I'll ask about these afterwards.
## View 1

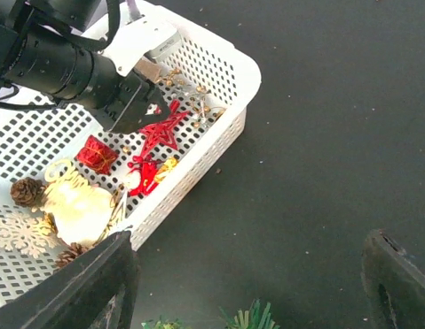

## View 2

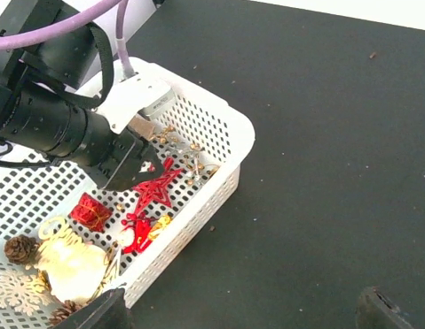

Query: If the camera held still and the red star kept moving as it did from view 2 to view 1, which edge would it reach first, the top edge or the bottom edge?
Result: The top edge.
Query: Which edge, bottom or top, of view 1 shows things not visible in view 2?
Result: Bottom.
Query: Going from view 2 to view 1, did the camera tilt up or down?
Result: Down.
